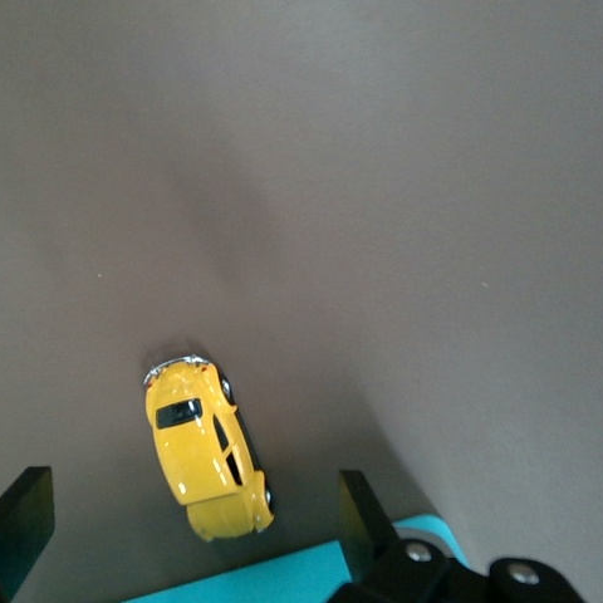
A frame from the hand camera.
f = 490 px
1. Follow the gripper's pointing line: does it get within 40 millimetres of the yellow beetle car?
Yes
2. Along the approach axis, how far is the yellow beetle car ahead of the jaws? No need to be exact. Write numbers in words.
Eighty-three millimetres
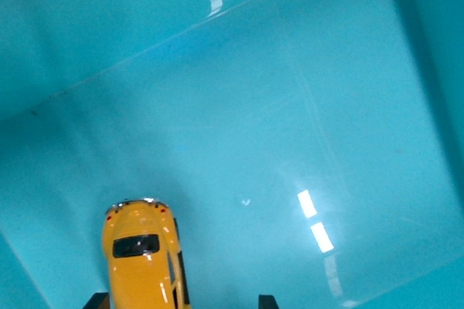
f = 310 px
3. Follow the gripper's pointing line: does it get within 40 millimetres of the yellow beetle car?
Yes
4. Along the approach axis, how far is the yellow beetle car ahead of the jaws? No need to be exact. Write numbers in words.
Eleven millimetres
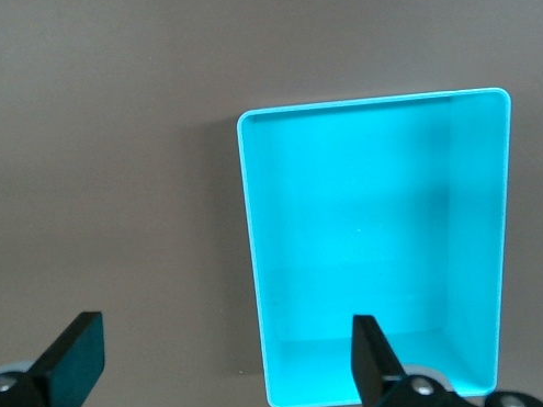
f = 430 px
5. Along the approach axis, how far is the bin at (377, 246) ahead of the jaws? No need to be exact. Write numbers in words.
Three hundred thirty-seven millimetres
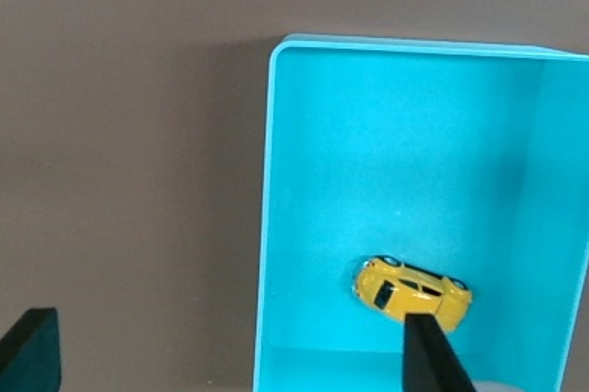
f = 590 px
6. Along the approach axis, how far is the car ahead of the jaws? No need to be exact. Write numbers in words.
Three hundred twenty-four millimetres
